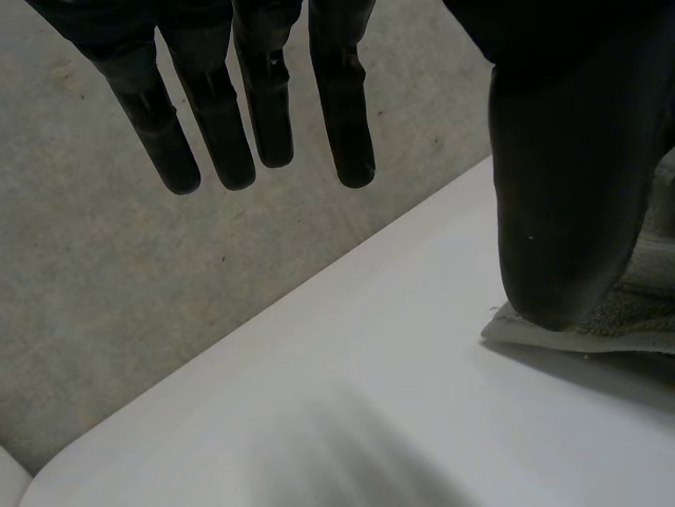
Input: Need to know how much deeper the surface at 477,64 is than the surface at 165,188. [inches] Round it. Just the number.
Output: 7
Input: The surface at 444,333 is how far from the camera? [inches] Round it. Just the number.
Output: 14
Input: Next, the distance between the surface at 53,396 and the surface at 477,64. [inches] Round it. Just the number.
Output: 34
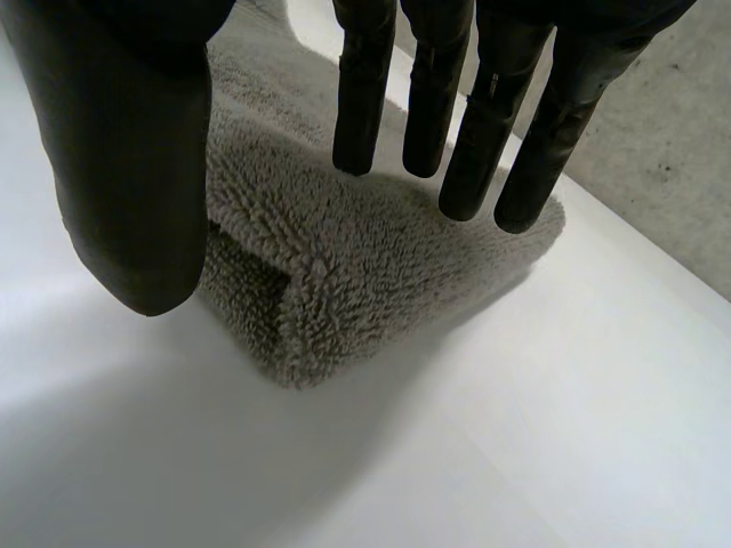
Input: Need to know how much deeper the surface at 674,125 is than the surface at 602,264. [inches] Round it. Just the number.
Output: 3
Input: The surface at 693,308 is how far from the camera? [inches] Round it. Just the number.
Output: 19
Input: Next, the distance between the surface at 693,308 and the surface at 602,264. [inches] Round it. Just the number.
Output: 5
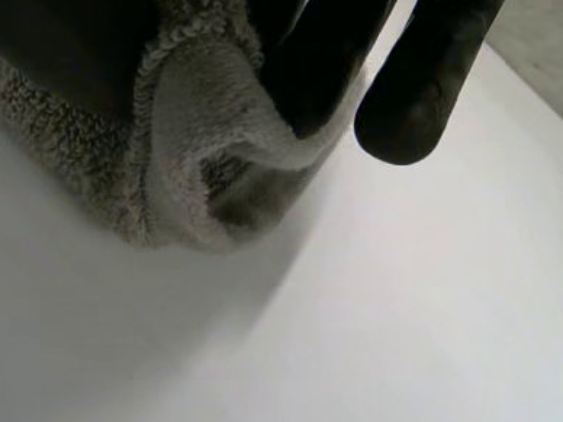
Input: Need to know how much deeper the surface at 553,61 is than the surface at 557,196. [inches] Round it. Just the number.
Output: 5
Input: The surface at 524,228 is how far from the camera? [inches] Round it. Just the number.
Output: 15
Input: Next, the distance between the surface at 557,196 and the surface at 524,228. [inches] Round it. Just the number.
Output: 4
